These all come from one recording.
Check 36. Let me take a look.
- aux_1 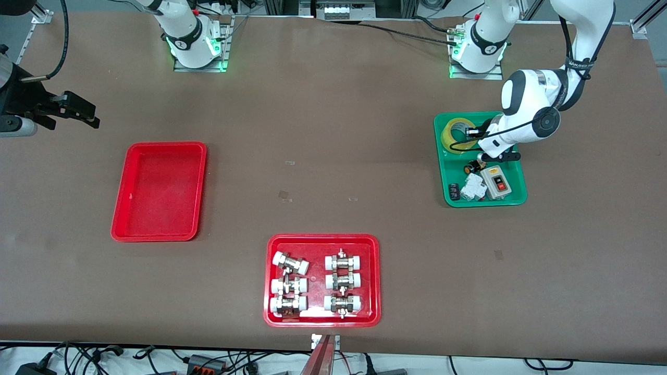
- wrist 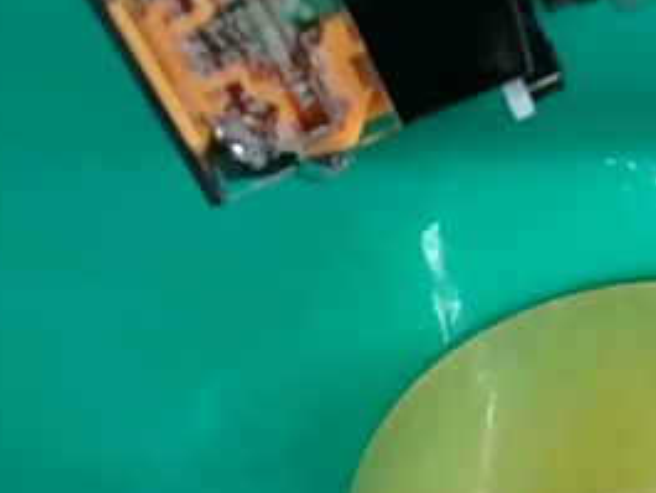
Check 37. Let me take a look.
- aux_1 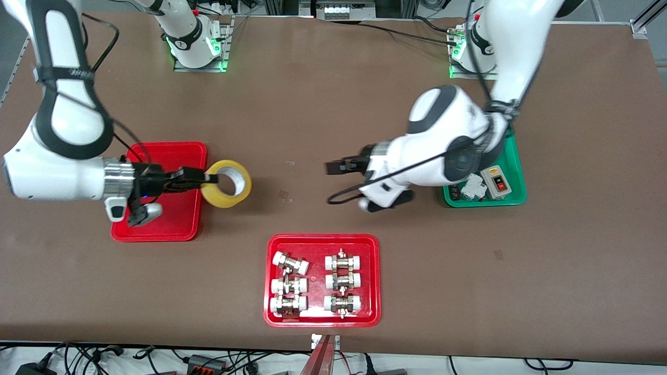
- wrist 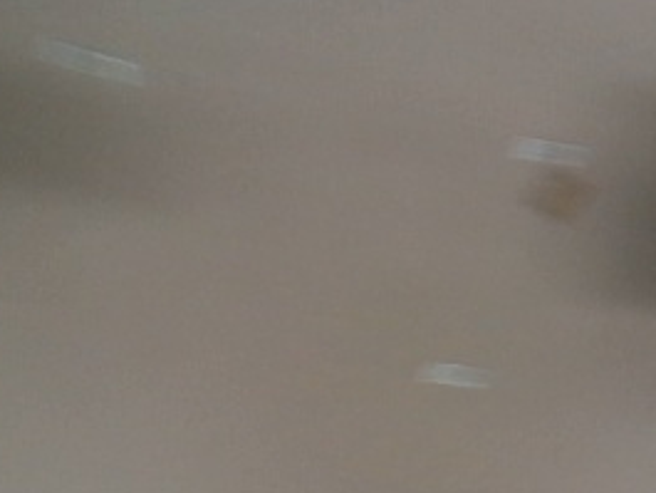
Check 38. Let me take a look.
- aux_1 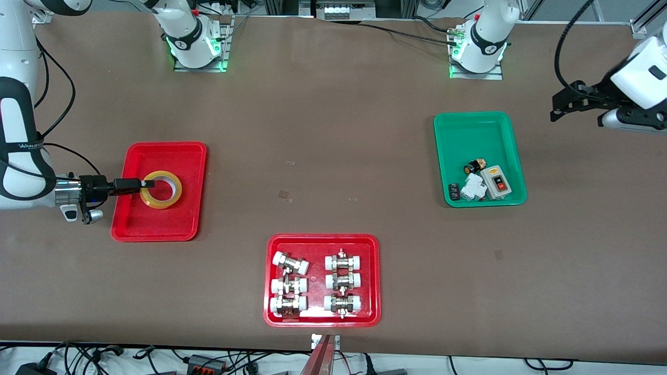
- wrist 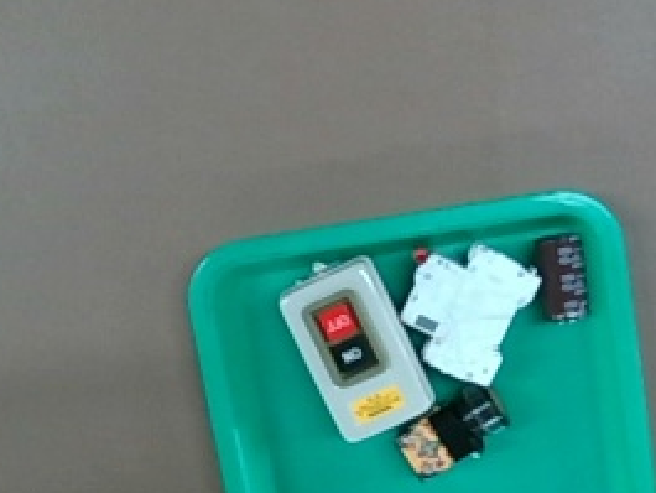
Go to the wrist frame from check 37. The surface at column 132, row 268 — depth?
43.0 cm.
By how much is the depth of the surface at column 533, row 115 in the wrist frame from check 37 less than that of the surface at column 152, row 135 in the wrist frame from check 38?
15.9 cm.
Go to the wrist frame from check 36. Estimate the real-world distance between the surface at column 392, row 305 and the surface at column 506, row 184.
2.6 cm.
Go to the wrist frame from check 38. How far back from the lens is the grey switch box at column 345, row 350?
55.4 cm.
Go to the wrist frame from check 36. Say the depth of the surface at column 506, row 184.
13.8 cm.
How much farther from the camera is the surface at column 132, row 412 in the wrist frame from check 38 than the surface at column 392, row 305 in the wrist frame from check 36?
47.9 cm.
